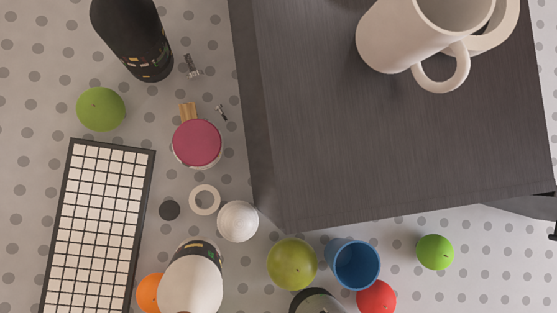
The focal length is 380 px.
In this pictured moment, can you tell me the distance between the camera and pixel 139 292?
0.569 meters

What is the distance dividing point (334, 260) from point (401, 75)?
11.84 inches

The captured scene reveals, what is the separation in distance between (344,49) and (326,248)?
0.371 m

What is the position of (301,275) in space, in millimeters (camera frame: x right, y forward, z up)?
(36, 581, -182)

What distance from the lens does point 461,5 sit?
1.097 feet

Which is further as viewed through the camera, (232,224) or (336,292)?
(336,292)

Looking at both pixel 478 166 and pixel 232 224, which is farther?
pixel 232 224

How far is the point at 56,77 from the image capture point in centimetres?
60.7

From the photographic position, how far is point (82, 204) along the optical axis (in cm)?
59.0

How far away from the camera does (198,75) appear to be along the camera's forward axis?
0.621 m

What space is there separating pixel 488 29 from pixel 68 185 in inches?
23.91

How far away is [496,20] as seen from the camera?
41.0 cm

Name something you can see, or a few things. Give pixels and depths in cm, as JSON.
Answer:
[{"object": "cup", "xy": [352, 263], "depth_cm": 65.6}, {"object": "bolt", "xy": [192, 69], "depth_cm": 62.3}, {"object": "block", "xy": [188, 111], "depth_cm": 62.0}]

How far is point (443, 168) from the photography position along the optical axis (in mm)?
406

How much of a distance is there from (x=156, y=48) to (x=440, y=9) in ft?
1.126

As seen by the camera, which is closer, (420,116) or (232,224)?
(420,116)

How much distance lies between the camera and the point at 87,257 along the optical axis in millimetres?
590

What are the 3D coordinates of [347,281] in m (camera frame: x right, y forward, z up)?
(0.110, 0.604, -0.198)
